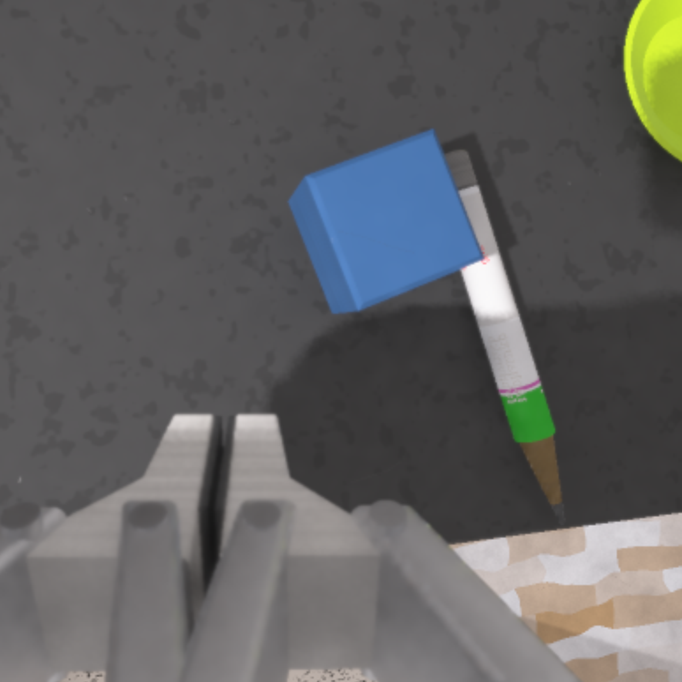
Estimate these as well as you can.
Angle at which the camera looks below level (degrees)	78
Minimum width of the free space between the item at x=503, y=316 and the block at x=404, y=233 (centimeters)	0.5
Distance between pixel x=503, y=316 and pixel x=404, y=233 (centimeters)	5.0
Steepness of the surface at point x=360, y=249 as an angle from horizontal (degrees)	0
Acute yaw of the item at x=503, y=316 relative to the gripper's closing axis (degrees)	72
